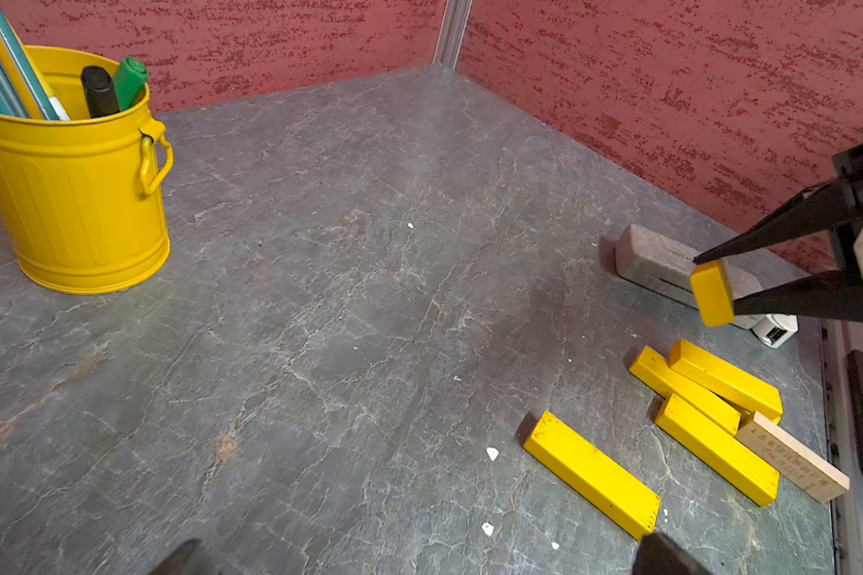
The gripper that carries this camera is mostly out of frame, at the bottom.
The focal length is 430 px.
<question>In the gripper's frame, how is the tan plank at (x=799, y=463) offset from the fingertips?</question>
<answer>30.7 centimeters right / 17.6 centimeters down / 20.1 centimeters forward</answer>
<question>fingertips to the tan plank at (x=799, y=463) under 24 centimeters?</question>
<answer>no</answer>
